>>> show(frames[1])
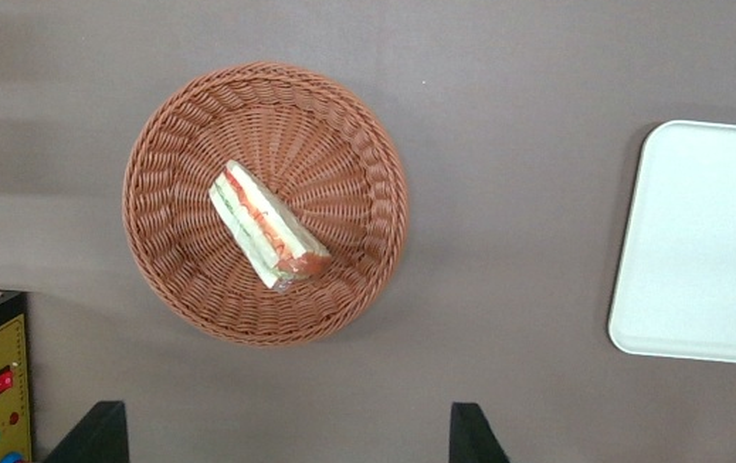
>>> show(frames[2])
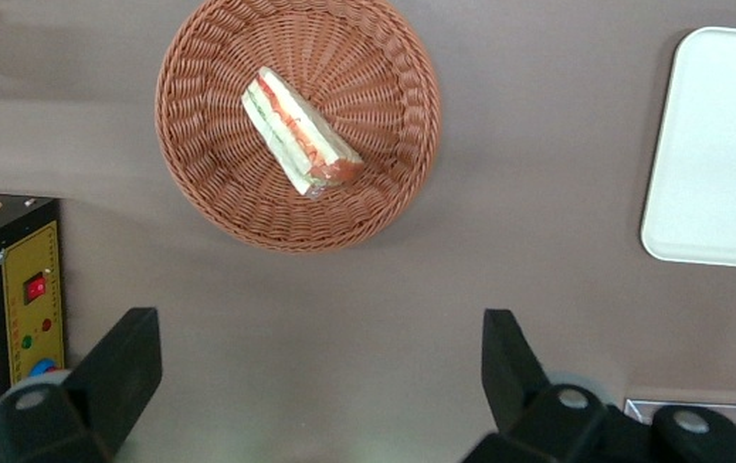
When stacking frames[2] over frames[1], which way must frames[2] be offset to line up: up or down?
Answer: Down.
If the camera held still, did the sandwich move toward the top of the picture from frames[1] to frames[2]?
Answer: Yes.
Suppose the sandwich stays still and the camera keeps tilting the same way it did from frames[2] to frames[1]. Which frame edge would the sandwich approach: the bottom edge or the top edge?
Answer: The bottom edge.
